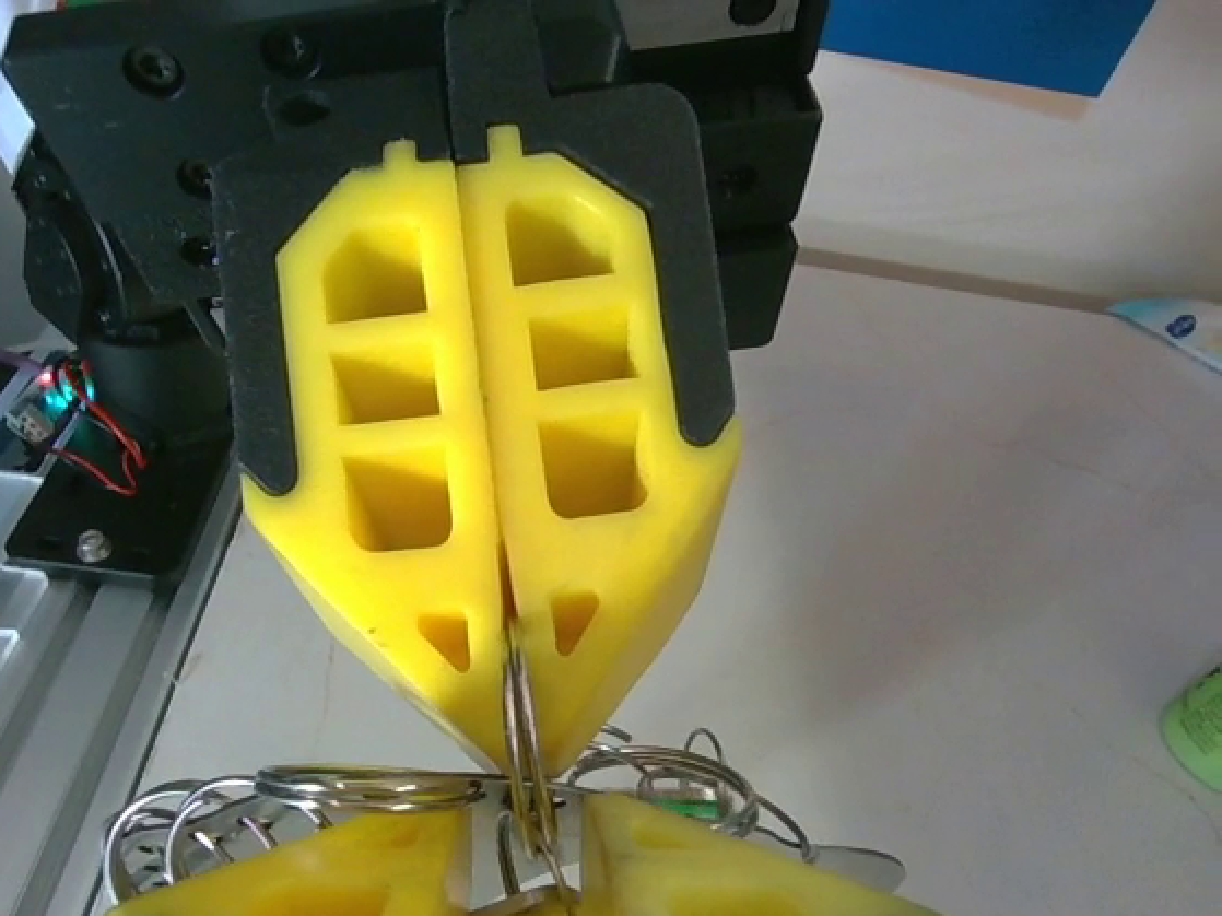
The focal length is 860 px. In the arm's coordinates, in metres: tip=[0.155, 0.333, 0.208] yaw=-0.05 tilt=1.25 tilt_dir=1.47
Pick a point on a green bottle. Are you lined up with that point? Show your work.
Green bottle: at (1190, 722)
Where the gripper would land if it went straight down: (530, 831)
Gap right in the image ≈ 0.309 m
Gap up in the image ≈ 0.152 m
Image right, in the arm's axes = (cos(yaw), sin(yaw)) = (cos(-0.05), sin(-0.05)) = (0.999, -0.050)
Image up, in the arm's axes = (-sin(yaw), cos(yaw)) = (0.050, 0.999)
Move = gap right * image right + gap up * image up = 0.309 * (0.999, -0.050) + 0.152 * (0.050, 0.999) = (0.316, 0.136) m
Goal = tip + move = (0.155, 0.333) + (0.316, 0.136) = (0.471, 0.469) m
Length of the move = sqrt(0.316^2 + 0.136^2) = 0.344 m
Lined up (within 0.02 m)? 0.344 >= 0.02, so no
